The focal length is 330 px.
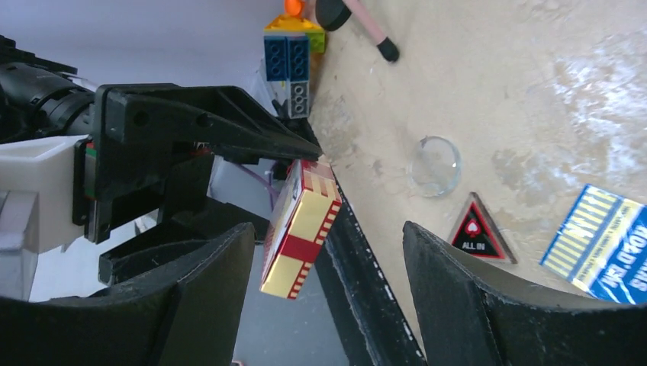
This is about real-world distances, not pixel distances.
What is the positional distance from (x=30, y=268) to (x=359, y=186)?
346 mm

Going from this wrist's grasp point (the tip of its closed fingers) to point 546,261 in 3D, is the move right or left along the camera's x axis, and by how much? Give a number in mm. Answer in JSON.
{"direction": "right", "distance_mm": 156}

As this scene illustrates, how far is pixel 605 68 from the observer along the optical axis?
233 mm

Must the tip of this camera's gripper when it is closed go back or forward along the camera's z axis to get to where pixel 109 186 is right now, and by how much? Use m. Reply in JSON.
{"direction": "forward", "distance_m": 0.022}

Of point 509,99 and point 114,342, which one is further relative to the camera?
point 509,99

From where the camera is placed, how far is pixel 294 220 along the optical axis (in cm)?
16.9

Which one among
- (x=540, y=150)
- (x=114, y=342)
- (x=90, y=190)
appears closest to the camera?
(x=114, y=342)

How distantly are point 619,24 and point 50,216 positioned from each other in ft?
1.21

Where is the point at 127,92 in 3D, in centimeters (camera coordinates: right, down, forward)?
(-9.3, -4.4, 15.1)

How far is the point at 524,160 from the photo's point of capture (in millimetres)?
273

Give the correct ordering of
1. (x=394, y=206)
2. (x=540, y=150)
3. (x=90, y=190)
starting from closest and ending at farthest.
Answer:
(x=90, y=190) < (x=540, y=150) < (x=394, y=206)

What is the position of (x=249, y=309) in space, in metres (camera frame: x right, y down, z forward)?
(-0.135, 0.203, 0.551)

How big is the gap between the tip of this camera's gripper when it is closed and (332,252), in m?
0.33

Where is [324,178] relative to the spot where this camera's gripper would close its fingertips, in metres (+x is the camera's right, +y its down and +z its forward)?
(-0.001, -0.031, 0.044)

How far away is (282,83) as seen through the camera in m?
0.57

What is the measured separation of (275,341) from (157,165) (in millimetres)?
423

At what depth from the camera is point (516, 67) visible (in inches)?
11.21

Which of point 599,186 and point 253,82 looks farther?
point 253,82

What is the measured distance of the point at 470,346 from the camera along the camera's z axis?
7.8 centimetres

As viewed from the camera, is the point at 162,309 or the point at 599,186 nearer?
the point at 162,309

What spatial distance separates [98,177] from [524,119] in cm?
30.4

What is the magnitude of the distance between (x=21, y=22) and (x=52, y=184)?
64.1cm

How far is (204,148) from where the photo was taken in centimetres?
24.5

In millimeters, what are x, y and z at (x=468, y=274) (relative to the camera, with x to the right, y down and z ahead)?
(36, 22, 86)

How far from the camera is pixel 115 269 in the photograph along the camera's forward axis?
182mm

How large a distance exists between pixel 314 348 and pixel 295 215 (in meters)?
0.38

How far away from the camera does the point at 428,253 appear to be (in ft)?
0.36
